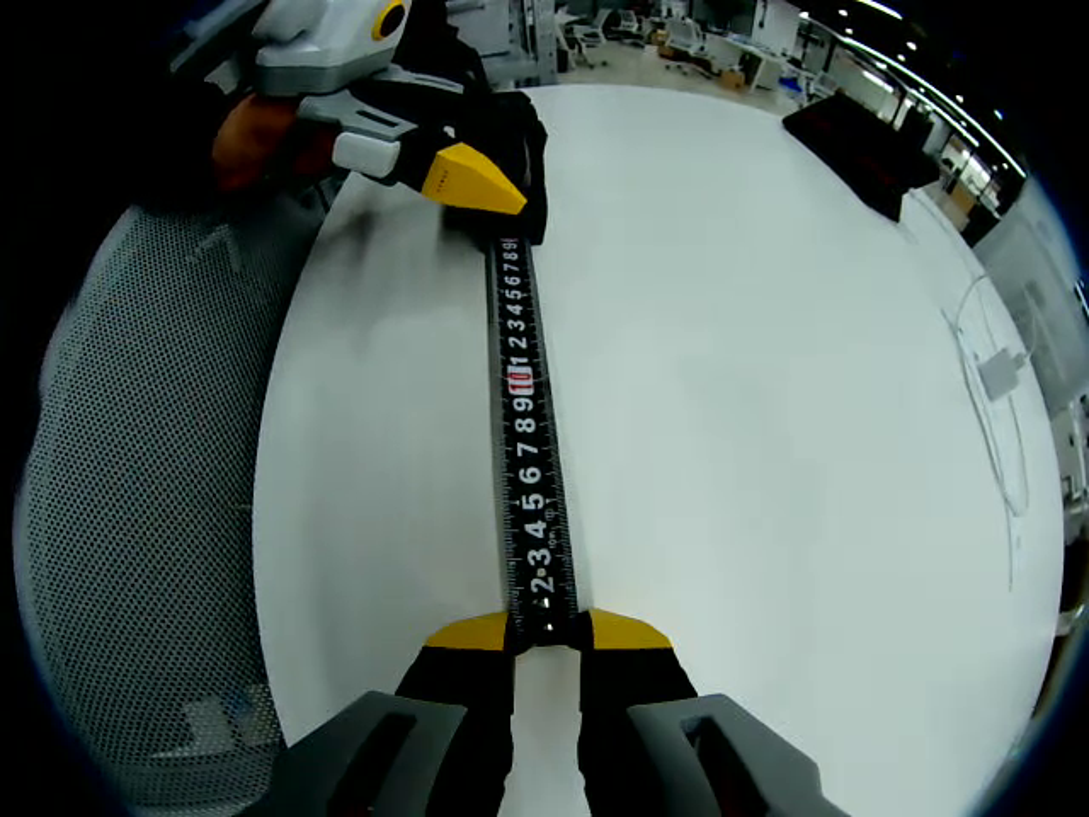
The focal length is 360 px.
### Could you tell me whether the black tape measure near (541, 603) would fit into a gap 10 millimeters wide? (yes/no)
No

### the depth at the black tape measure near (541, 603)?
10.5 centimeters

